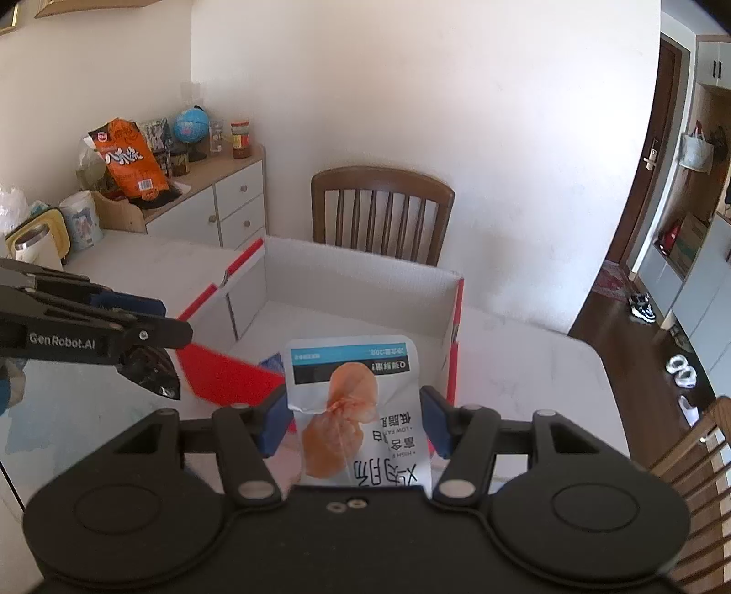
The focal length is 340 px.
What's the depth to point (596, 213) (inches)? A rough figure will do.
About 35 in.
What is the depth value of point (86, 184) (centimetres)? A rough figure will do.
About 66 cm.
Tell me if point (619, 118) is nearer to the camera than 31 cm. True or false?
False.
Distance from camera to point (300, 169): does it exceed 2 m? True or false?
False.
